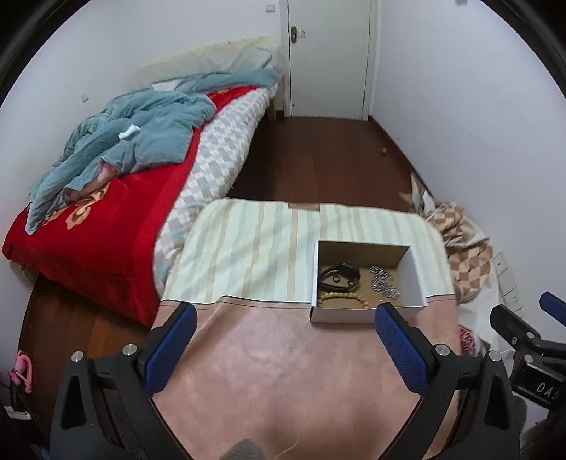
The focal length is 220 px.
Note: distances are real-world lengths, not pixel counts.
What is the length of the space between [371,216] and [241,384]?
44.4 centimetres

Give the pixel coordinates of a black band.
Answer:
[339, 272]

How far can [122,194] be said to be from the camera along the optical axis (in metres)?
0.492

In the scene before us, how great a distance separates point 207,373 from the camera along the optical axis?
281 mm

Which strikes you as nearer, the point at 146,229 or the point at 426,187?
the point at 146,229

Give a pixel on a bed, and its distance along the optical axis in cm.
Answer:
(106, 219), 42.3 cm

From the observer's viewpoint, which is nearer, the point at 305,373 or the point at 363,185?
the point at 305,373

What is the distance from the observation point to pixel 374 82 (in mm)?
1680

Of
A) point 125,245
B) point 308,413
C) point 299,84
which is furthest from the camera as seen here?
point 299,84

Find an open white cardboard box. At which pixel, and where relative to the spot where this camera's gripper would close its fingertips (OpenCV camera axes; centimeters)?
[348, 315], offset (9.6, 7.8, 17.2)

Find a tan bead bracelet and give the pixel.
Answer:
(341, 298)

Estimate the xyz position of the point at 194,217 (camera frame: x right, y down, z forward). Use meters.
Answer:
(-0.220, -0.056, 0.497)

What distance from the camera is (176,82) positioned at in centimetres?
151.1

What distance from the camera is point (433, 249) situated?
1.354ft

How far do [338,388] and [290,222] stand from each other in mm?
340

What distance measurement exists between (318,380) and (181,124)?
2.746 ft

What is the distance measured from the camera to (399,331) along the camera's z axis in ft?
0.279

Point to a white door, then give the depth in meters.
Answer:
(329, 56), 1.521 meters

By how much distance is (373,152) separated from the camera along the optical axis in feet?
5.157

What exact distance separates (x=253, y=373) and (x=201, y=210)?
0.402 meters

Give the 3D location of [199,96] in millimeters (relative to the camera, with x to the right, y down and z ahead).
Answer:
(-400, -673, 799)

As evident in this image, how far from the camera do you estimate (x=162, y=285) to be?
401 millimetres
